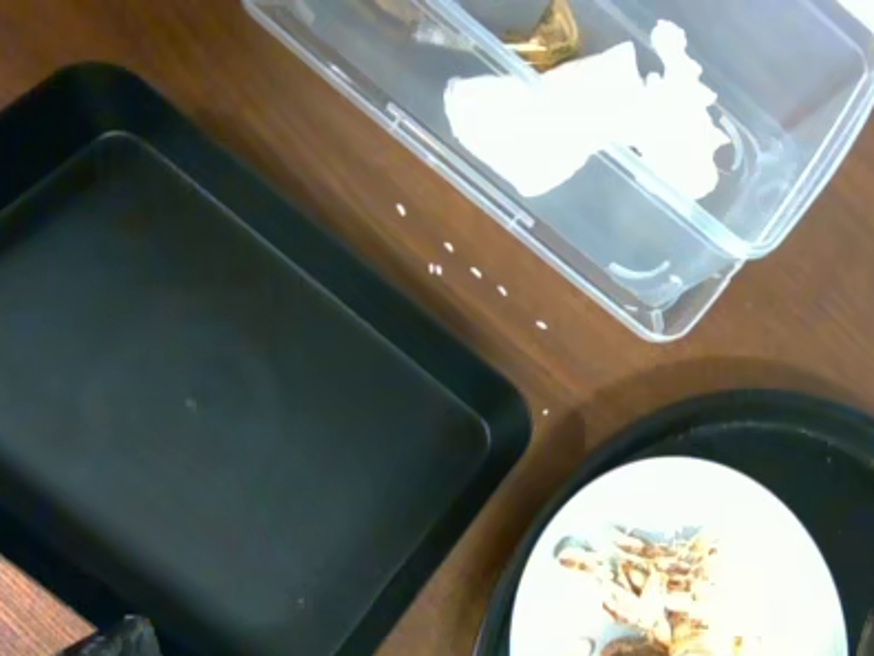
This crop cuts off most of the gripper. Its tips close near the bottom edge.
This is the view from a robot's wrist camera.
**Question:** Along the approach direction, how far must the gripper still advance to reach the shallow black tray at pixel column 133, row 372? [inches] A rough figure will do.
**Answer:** 9 inches in the pointing direction.

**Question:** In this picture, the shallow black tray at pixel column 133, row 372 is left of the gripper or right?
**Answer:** It's left for the shallow black tray at pixel column 133, row 372.

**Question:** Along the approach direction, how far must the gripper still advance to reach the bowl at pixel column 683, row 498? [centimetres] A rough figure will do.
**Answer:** I'd say 24 centimetres.

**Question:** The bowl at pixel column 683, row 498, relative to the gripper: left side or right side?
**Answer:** I'm going with right.

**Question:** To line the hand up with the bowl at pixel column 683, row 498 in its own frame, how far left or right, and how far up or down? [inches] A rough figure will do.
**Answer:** The alignment correction needed for the bowl at pixel column 683, row 498 in gripper coordinates is 3 inches right and 6 inches down.

